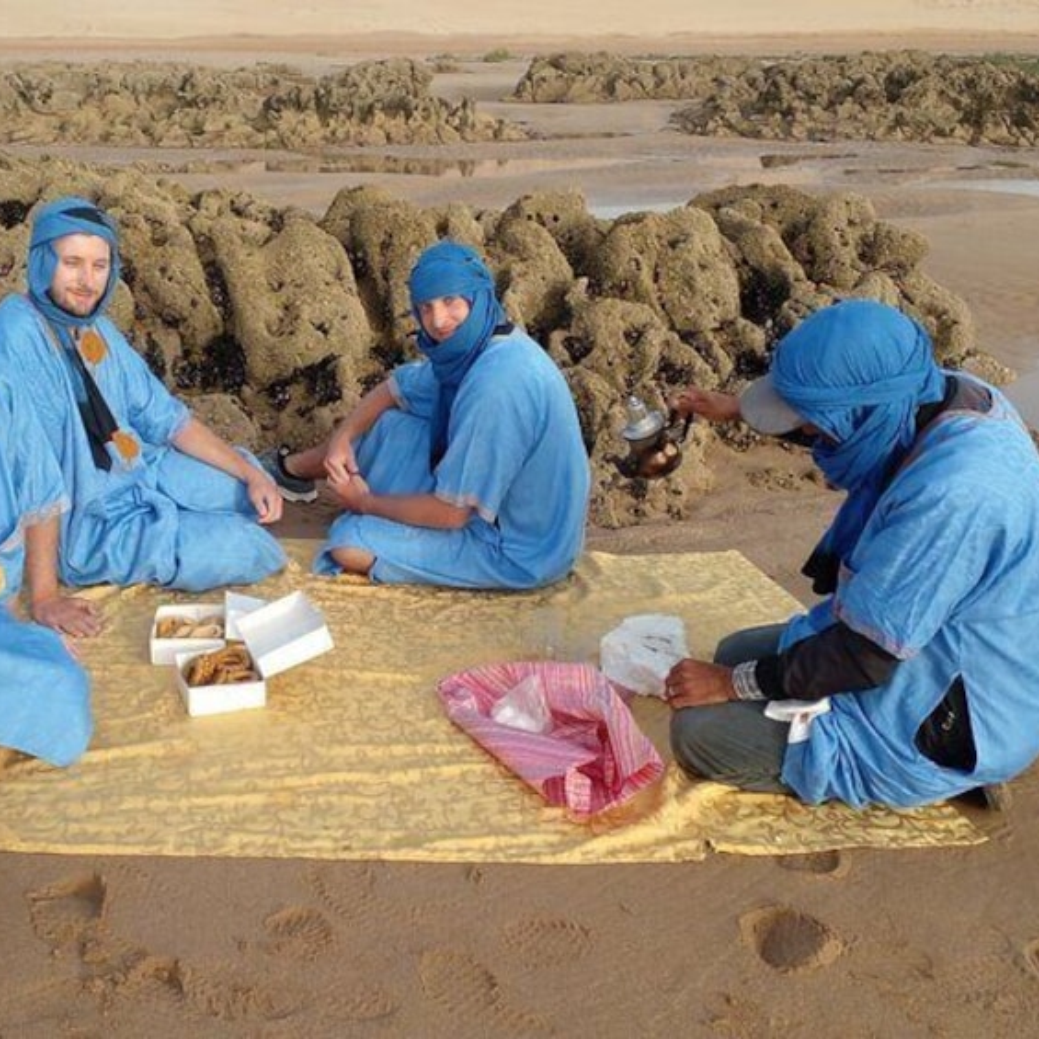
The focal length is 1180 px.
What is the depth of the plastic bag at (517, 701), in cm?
355.9
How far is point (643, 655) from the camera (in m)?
3.836
